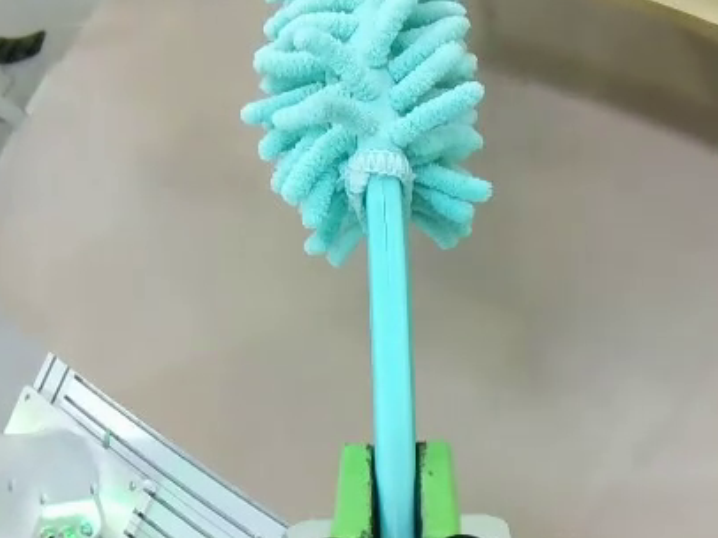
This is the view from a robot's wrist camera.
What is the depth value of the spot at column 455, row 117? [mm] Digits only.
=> 162
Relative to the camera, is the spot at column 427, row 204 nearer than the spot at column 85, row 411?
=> Yes
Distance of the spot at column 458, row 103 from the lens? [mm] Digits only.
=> 156
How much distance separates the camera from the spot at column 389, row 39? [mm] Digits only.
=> 162
